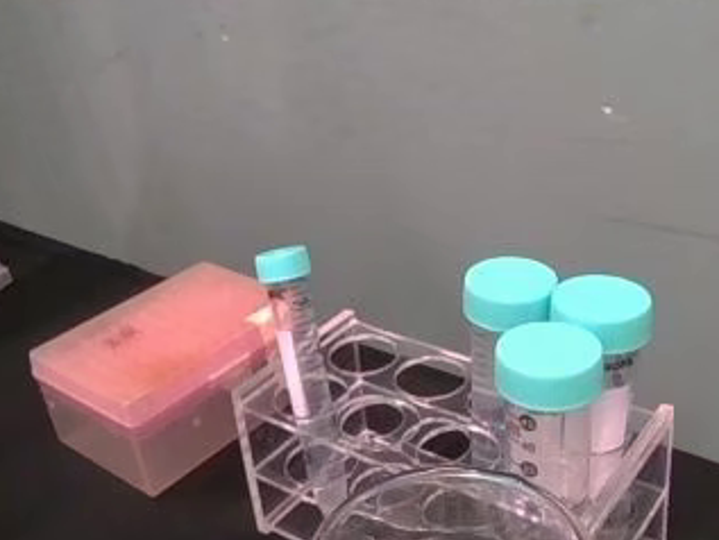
Point <289, 135> is how far from point <134, 359>? Use centimeters. Leave out the unit.
49.6
I want to know how far point <468, 296> is from point <89, 513>. Use centimeters. Leave out the unit.
21.7
Q: distance between point <495, 296> and point <686, 425>? Use centimeters. Leave out the unit.
50.2
Given point <134, 359> and point <481, 87>, return the one farther from the camera.
point <481, 87>
Under 200 cm from the camera, point <289, 135>? True or false?
true
Is point <468, 296> in excess of 10 cm from the lens? True or false?
true
